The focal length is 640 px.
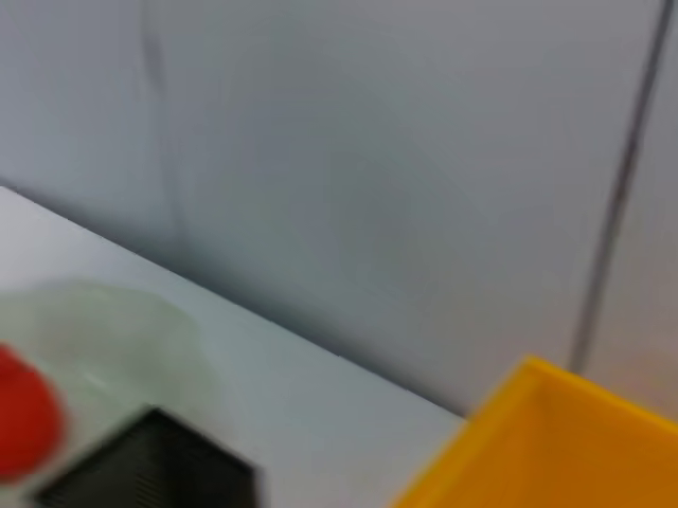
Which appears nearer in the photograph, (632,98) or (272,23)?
(632,98)

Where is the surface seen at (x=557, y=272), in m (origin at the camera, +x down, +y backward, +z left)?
(0.011, -0.407, -0.134)

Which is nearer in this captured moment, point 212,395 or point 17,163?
point 212,395

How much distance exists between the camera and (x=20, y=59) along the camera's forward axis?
0.691 m

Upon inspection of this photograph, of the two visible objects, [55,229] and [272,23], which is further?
[55,229]

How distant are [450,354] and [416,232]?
100 mm

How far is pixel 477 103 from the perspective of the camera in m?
0.394

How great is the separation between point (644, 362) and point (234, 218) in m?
0.354

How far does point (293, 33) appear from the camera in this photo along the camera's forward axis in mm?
458

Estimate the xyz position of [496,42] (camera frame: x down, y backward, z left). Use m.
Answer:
(-0.122, -0.371, -0.086)

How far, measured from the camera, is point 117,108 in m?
0.623

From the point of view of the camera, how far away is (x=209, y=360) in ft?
1.741

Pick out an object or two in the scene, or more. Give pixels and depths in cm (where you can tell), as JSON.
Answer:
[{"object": "trash can", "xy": [552, 445]}, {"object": "orange", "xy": [20, 413], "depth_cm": 39.3}]

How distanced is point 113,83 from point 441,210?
0.355 meters

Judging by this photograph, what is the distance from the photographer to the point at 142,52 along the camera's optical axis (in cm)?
56.6

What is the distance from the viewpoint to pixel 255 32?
479 mm

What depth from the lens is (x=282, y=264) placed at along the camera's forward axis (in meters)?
0.566

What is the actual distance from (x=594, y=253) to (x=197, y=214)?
0.371m
